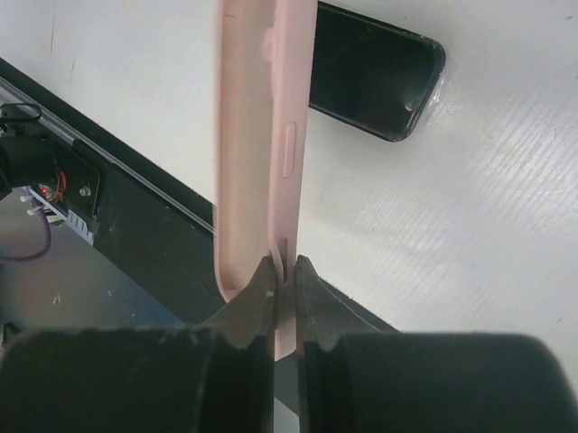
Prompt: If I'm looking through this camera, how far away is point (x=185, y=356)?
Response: Roughly 0.032 metres.

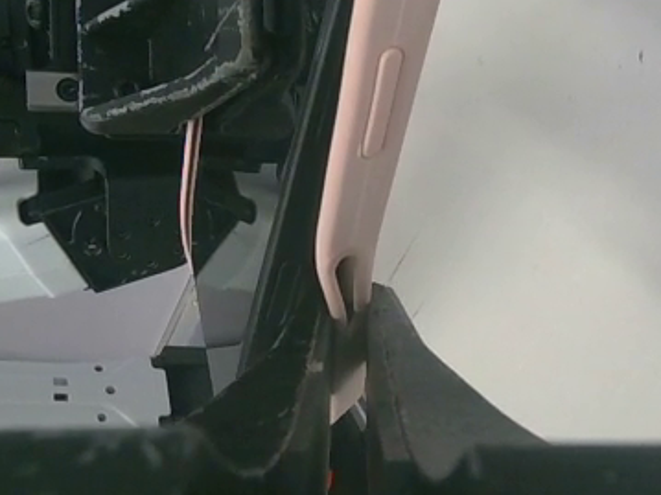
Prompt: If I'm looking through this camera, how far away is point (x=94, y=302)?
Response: Roughly 0.811 metres.

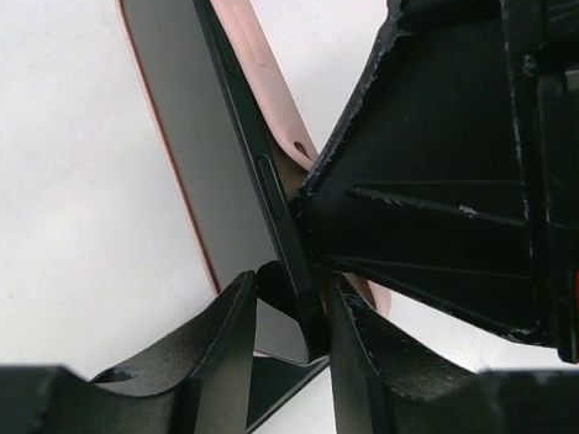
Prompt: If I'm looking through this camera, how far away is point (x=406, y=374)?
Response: Roughly 0.073 metres.

